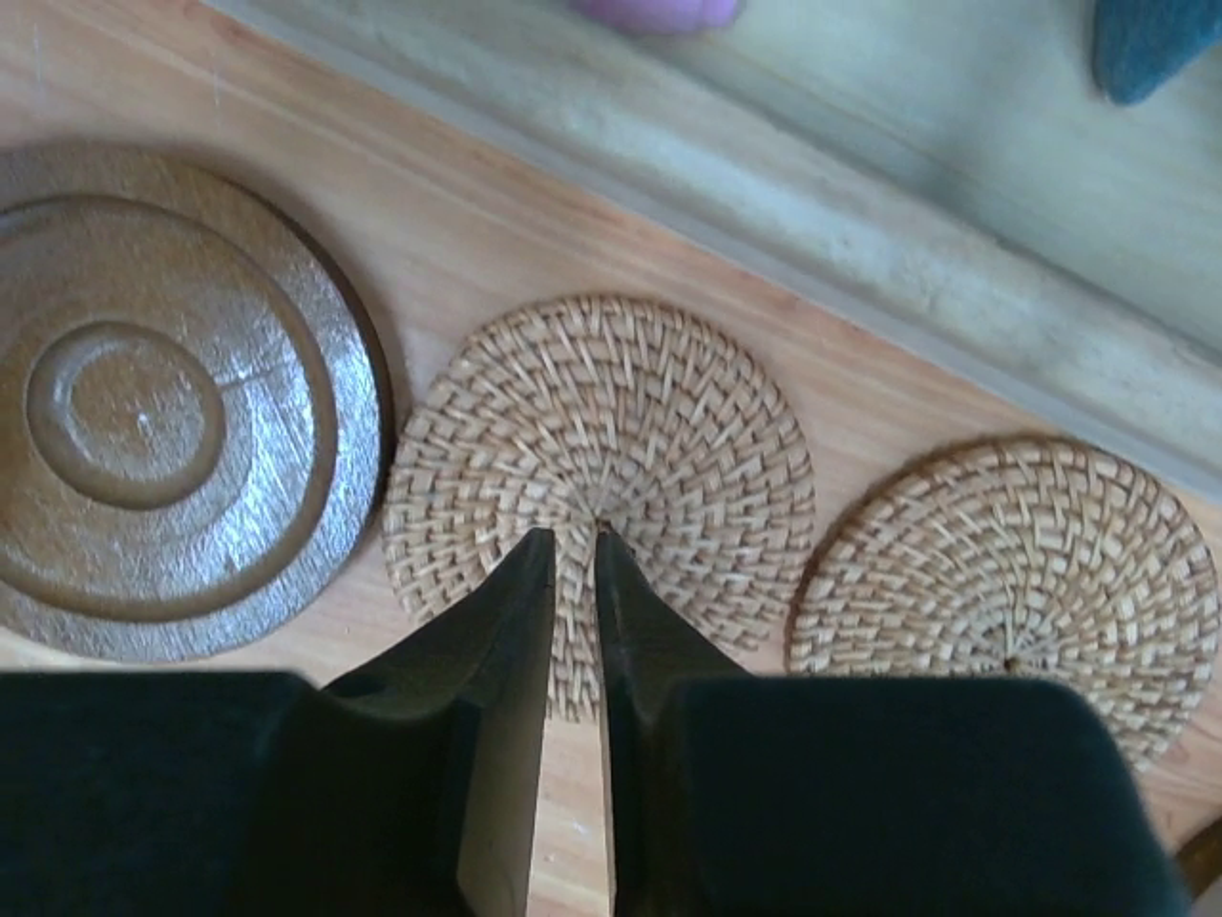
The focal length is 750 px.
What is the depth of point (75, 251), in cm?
14.9
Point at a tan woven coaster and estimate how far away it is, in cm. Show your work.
Position in the image: (592, 409)
Edge pixels: (433, 385), (778, 618)
Apparent span = sqrt((778 - 433)**2 + (618 - 385)**2) = 416 px
Actual span ~ 9.6 cm
Distance from the camera = focal length * actual span / apparent span = 750 * 9.6 / 416 = 17.3 cm
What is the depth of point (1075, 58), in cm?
15.0
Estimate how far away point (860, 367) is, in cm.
16.9
